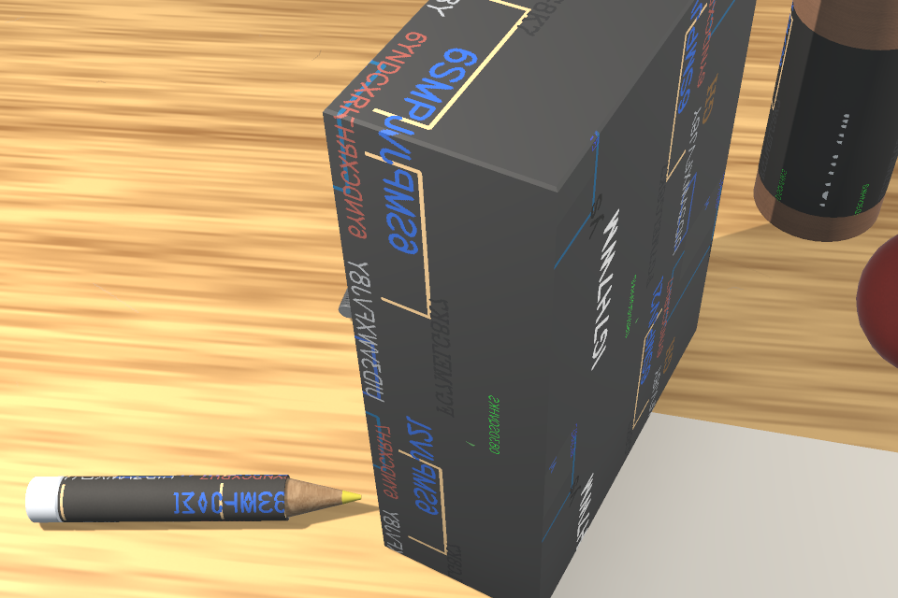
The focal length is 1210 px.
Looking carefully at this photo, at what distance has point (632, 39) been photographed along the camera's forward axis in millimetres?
299

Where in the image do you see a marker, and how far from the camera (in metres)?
[177, 498], 0.434 metres

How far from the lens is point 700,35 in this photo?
1.081 ft

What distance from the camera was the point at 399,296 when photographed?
322 mm

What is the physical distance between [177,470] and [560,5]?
0.803ft

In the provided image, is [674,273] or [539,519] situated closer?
[539,519]

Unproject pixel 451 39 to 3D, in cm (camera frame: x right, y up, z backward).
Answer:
(0.1, 6.5, -30.2)

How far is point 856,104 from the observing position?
47.3cm

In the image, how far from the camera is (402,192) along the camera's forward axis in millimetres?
291

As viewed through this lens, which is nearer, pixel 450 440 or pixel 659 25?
pixel 659 25

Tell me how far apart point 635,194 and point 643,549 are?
6.19 inches

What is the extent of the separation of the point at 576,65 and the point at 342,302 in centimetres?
22.9

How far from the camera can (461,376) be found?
0.333 metres

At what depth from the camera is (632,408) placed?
432mm

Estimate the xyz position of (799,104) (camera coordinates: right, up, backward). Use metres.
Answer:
(0.141, 0.079, -0.487)

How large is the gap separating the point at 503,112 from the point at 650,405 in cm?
20.9

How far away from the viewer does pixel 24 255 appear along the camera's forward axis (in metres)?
0.540

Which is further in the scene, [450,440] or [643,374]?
[643,374]
